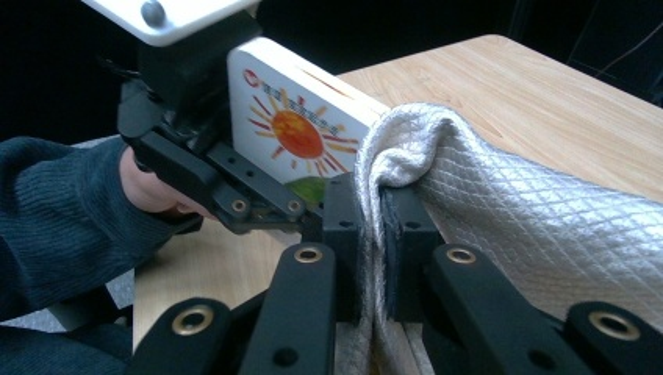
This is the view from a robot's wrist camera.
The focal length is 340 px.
### Find the depth of pixel 377,24. Use centimeters. Round it.
Estimated at 115 centimetres.

### What's the range from the camera to the quilted silvery cloth at pixel 499,227, in centimeters? Round it.
Around 9 centimetres.

### quick q: pixel 584,50 farther from cam than pixel 196,289?
Yes

### Relative to pixel 426,317, how far back does pixel 576,52 sit, in centimeters? Round it.
Estimated 120 centimetres.

### How far does the camera sit from pixel 282,172, in centimeters? Round it.
About 14 centimetres from the camera.

### depth from camera for pixel 443,277
Use centimeters. Round it.
Close to 6 centimetres.

